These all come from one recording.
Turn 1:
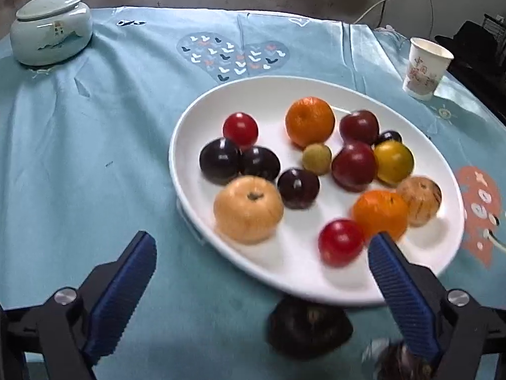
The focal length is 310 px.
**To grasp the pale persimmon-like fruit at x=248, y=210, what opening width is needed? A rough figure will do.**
0.05 metres

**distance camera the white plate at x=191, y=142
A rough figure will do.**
0.25 metres

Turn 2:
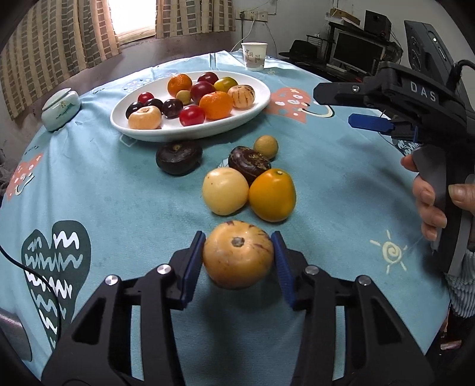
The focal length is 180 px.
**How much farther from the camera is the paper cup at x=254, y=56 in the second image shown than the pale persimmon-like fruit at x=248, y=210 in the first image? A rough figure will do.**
0.21 metres

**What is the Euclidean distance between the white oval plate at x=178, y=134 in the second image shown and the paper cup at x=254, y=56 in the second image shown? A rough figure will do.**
0.39 metres

